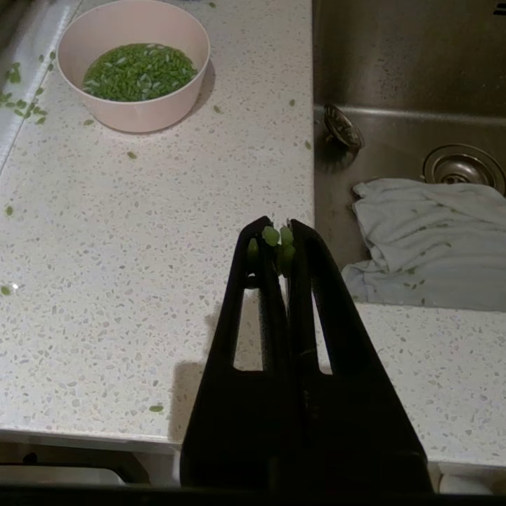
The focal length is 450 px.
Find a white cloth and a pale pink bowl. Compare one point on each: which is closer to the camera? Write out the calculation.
White cloth: pixel (471, 251), depth ≈ 57.2 cm
Pale pink bowl: pixel (127, 22), depth ≈ 38.9 cm
Compare the depths: 38.9 < 57.2
Closer: pale pink bowl
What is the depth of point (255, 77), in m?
0.41
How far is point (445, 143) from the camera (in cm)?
66.2
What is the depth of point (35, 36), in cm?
43.2
